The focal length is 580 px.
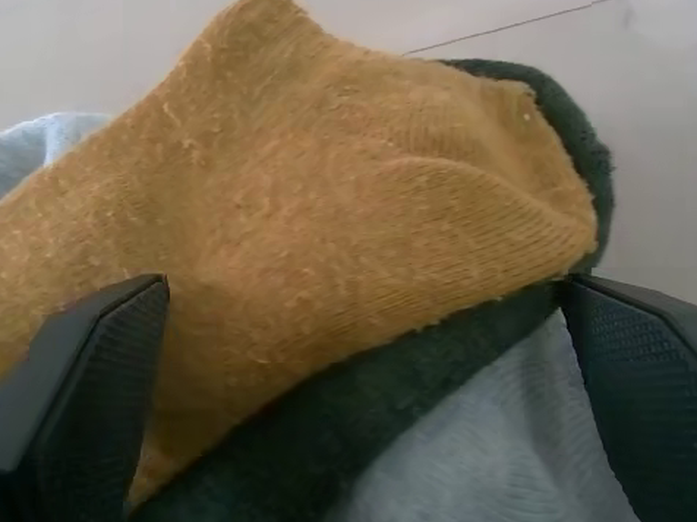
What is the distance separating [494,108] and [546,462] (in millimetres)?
68

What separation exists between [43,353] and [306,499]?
0.138 feet

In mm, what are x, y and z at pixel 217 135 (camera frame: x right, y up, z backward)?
(-27, 26, -117)

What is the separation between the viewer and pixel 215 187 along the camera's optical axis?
0.365ft

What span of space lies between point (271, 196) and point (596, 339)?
5.9 centimetres

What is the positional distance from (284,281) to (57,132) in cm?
7.4

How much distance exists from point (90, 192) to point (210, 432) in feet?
0.166

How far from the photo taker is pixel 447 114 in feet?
0.354

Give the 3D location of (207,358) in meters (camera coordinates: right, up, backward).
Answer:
(-0.023, -0.016, -0.093)

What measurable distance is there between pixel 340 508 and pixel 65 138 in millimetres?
98

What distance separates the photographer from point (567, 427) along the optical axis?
0.098 metres

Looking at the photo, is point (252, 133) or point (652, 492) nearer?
point (652, 492)

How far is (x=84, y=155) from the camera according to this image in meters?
0.112

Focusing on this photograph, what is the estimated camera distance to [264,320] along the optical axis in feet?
0.304

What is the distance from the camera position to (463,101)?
0.115m

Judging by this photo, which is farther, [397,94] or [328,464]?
[397,94]

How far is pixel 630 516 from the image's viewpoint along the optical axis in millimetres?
91

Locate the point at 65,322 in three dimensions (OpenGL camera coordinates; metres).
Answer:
(-0.037, -0.008, -0.073)

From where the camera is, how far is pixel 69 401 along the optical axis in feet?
0.202

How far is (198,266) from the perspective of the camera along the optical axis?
10.2 centimetres
